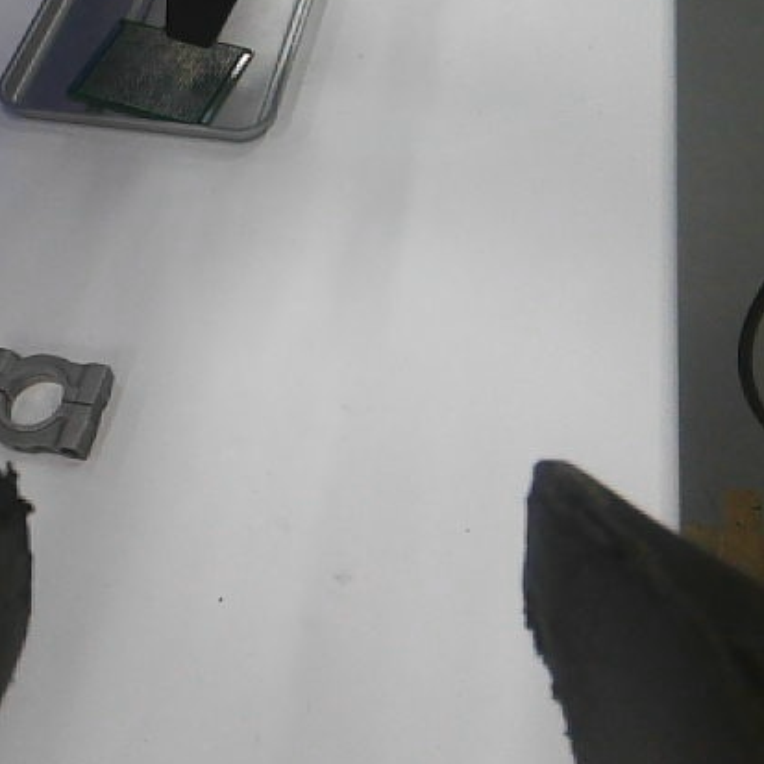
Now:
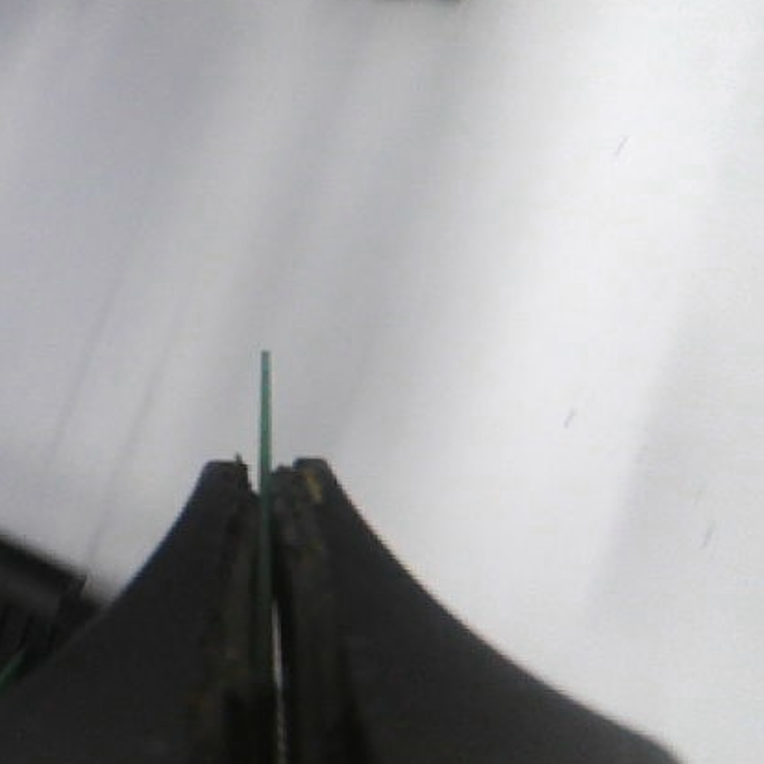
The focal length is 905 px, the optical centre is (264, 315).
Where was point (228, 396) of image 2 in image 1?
out of view
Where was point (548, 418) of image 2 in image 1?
out of view
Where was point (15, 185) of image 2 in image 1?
out of view
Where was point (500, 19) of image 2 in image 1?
[117, 482]
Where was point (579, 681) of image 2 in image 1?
out of view
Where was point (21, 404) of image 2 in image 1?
out of view
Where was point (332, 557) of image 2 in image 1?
on the gripper
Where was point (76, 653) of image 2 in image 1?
on the gripper
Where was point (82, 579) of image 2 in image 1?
out of view
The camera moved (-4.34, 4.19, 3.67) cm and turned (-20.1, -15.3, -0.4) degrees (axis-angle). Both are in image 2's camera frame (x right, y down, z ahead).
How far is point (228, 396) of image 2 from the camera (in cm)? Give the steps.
Match in image 1: out of view, so can't triangulate
Estimated depth ≈ 32.1 cm
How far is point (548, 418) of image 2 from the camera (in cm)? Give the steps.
Match in image 1: out of view, so can't triangulate
Estimated depth ≈ 28.2 cm
